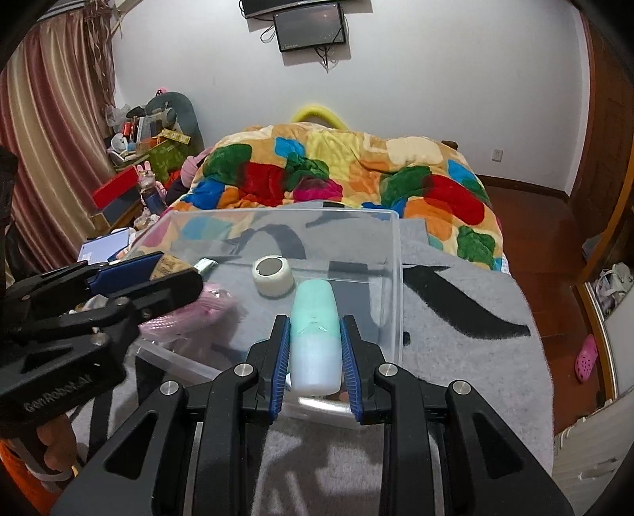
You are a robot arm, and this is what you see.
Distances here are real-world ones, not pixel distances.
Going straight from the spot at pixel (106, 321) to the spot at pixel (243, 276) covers 0.200 m.
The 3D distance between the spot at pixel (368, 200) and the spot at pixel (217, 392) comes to 0.636 m.
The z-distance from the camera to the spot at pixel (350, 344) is 0.096 m.
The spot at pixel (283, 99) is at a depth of 1.341 m.
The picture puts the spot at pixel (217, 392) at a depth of 0.065 m.
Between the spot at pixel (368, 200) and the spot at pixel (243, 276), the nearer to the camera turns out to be the spot at pixel (243, 276).
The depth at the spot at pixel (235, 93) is 1.326 m.
